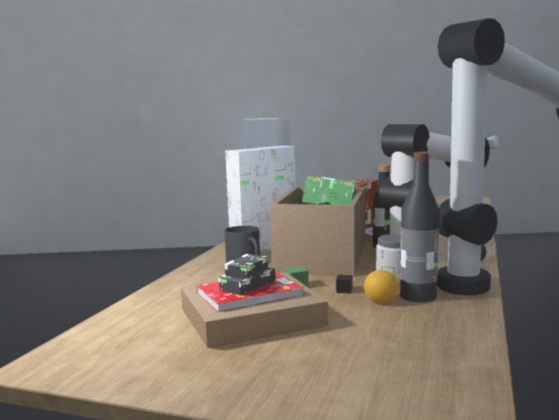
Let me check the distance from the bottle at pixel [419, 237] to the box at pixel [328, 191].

My estimate is 41 centimetres.

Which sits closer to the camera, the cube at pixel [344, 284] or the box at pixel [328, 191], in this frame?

It looks like the cube is nearer.

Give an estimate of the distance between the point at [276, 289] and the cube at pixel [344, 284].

Just about 21 centimetres.

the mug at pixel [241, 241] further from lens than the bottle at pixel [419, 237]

yes

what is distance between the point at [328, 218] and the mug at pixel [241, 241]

They're about 23 centimetres apart.

